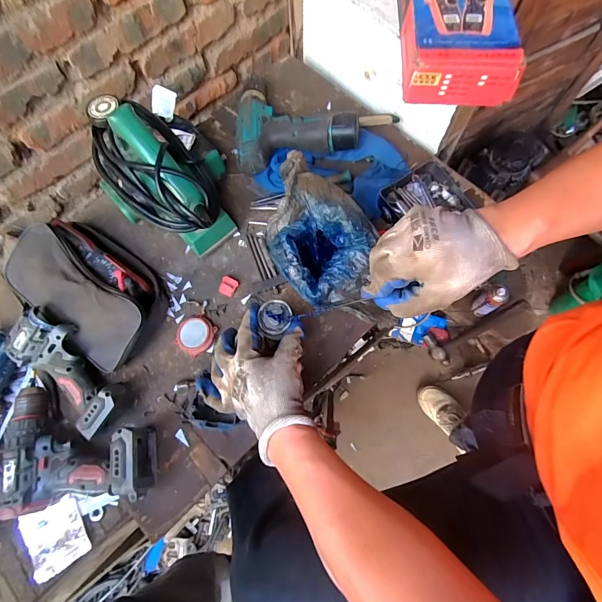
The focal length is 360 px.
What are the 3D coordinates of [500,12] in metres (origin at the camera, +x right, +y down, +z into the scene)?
(0.259, -0.374, 0.472)

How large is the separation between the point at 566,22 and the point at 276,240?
94.6 centimetres

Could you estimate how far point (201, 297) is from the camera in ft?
1.831

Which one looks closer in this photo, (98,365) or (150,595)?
(98,365)

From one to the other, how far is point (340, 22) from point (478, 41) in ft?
0.886

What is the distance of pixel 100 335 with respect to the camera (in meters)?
0.491

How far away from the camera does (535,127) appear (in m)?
1.279

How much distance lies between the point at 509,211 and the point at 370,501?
0.287m

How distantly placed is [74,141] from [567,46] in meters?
1.182

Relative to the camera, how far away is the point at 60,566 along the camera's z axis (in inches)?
17.16

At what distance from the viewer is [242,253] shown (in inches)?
22.94

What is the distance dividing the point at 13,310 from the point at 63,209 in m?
0.295

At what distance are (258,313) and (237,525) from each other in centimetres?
25.0

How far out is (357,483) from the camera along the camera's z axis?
1.041 feet

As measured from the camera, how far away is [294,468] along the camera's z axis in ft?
1.103

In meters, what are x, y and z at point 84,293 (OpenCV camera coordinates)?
(-0.292, -0.010, 0.492)

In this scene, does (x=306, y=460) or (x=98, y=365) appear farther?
(x=98, y=365)

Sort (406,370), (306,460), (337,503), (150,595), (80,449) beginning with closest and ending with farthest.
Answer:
(337,503) → (306,460) → (80,449) → (150,595) → (406,370)

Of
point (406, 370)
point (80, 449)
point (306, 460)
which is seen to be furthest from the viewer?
point (406, 370)

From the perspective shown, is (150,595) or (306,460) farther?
(150,595)

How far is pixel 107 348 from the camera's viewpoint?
0.495 meters

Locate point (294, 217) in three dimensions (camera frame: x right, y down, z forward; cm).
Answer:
(-0.8, -11.5, 50.2)

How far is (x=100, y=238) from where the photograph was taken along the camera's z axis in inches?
21.90
